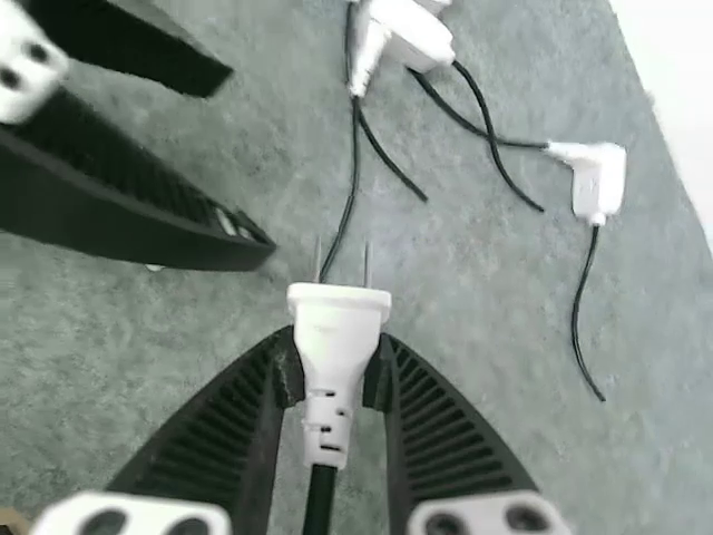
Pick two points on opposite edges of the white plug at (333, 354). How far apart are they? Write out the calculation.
Real span ≈ 4.1 cm
Endpoints: (322, 464), (340, 286)
Apparent span = √((340 - 322)² + (464 - 286)²) = 179 px
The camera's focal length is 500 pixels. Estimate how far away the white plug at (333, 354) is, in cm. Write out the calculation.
Depth = focal length · real span / apparent span = 500 · 4.1 / 179 = 11.5 cm
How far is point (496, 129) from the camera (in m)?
0.343
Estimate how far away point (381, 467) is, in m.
0.282
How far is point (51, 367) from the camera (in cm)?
21.5
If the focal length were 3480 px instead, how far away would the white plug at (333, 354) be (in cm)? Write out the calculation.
Depth = focal length · real span / apparent span = 3480 · 4.1 / 179 = 79.7 cm
